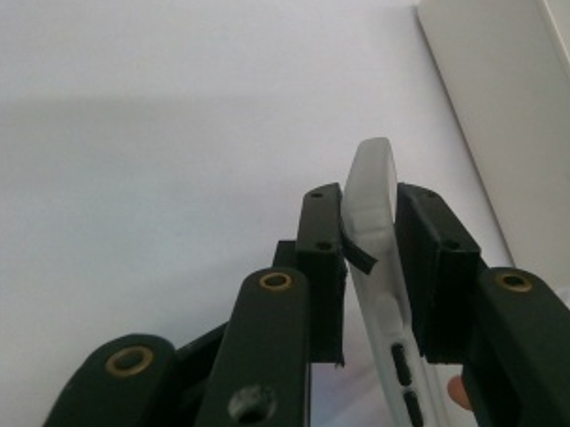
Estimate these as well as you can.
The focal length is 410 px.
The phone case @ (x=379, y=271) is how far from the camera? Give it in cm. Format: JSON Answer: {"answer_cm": 9.0}
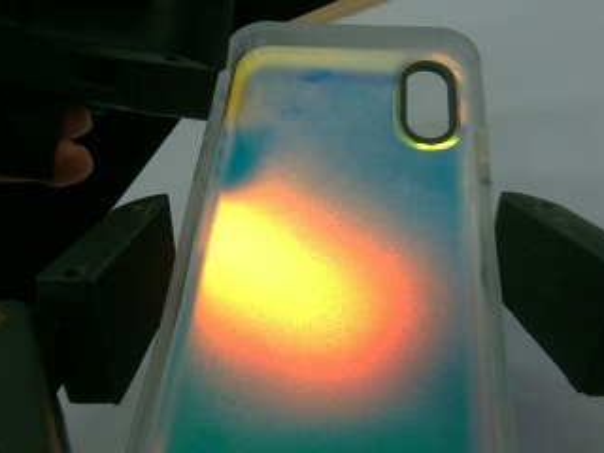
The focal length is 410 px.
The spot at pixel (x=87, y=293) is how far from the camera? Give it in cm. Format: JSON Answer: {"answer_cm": 6.1}
